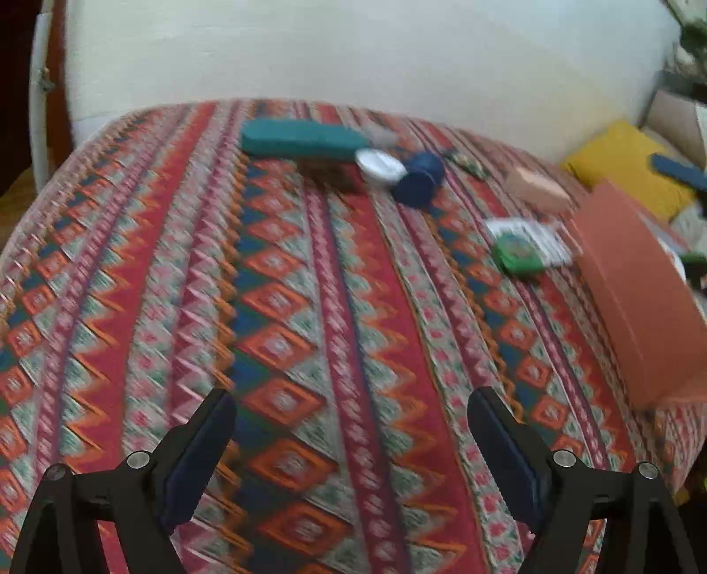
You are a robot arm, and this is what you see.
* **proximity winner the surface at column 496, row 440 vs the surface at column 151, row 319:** The surface at column 496, row 440.
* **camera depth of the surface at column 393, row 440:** 0.147 metres.
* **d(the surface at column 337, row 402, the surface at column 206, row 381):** 0.080 metres.
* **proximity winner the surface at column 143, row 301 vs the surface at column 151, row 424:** The surface at column 151, row 424.
